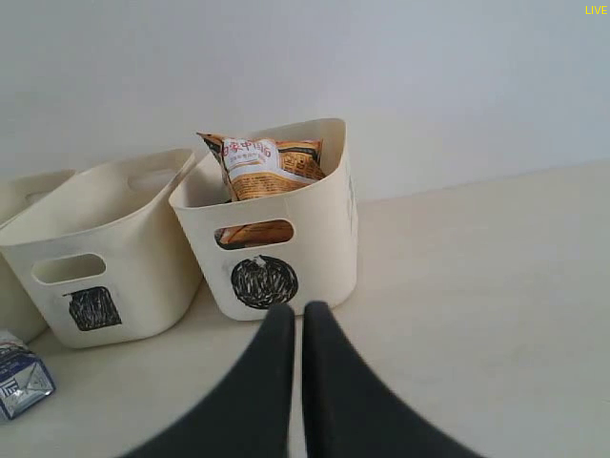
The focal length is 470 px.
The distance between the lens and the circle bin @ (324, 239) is 44.7 cm.
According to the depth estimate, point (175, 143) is 68.3 cm from the camera.
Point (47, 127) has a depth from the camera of 68.5 cm.
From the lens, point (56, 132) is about 68.8 cm away.
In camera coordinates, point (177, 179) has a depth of 53.0 cm.
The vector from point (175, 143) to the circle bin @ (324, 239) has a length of 33.6 cm.
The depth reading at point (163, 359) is 47.8 cm.
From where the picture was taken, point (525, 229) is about 54.5 cm away.
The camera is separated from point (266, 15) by 59.0 cm.
